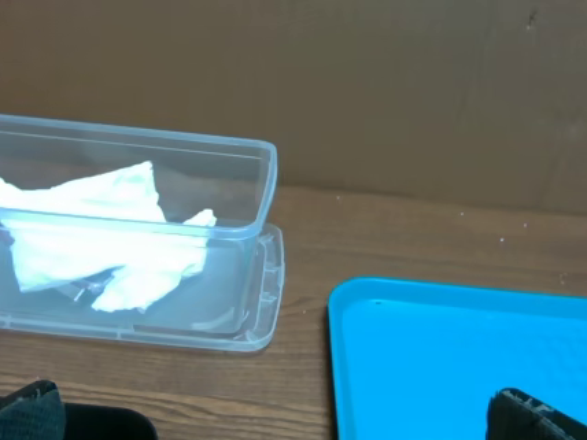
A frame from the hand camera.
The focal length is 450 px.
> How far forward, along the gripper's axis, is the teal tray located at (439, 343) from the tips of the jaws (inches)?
About 8.6 inches, forward only.
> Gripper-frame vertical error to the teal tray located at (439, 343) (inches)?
The TCP, moving up or down in the tool frame to center on the teal tray located at (439, 343), needs to go 6.1 inches down.
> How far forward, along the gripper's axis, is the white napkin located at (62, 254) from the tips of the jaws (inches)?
About 8.7 inches, forward only.
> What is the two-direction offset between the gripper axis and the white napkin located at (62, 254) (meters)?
Go 0.159 meters to the left and 0.076 meters down.
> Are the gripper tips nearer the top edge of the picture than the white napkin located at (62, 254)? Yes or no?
No.
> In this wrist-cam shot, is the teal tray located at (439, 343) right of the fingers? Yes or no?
yes
